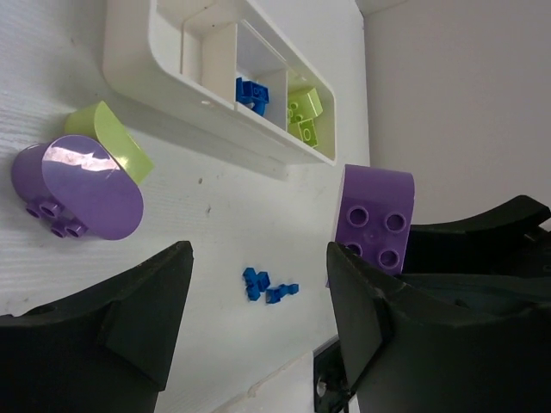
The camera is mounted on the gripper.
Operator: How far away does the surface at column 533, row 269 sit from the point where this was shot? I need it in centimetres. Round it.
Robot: 19 cm
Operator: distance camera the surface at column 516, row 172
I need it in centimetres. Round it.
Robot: 67 cm
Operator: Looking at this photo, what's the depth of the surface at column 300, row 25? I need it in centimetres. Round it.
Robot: 49 cm
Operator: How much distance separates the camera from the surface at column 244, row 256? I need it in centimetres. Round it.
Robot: 34 cm
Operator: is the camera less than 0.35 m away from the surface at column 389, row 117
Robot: No
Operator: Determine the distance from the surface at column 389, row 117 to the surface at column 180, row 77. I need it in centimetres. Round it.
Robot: 71 cm
